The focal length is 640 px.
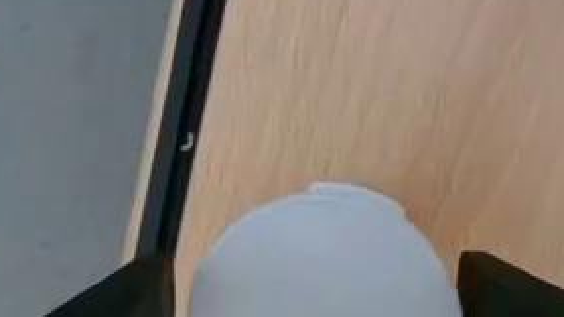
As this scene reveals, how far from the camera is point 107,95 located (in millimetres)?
865

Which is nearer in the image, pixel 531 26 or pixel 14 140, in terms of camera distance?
pixel 531 26

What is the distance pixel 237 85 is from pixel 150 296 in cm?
8.7

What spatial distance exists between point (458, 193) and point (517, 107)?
25mm

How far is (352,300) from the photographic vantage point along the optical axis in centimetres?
9.3

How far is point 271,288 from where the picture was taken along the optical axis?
3.75 inches

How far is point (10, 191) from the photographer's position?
35.62 inches

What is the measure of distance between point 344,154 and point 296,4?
3.9cm

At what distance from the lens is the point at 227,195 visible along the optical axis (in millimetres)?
167

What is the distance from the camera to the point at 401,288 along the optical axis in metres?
0.09

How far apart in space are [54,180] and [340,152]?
2.645 feet

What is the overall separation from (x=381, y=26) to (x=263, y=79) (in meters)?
0.03

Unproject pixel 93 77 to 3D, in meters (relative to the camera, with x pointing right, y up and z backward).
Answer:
(-0.257, 0.110, -0.865)

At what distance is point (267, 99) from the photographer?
0.16 meters

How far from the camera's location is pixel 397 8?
0.517 feet

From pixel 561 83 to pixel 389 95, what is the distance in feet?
0.13

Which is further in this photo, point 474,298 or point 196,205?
point 196,205

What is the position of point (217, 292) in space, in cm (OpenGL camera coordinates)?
(-1.0, -2.1, -9.7)

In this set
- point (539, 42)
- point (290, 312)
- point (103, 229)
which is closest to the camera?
point (290, 312)

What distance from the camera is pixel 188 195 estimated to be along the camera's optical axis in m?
0.17

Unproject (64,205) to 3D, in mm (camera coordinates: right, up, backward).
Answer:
(-309, -67, -894)

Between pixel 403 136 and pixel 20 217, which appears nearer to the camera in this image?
pixel 403 136

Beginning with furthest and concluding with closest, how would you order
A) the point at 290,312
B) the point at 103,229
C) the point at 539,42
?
the point at 103,229, the point at 539,42, the point at 290,312
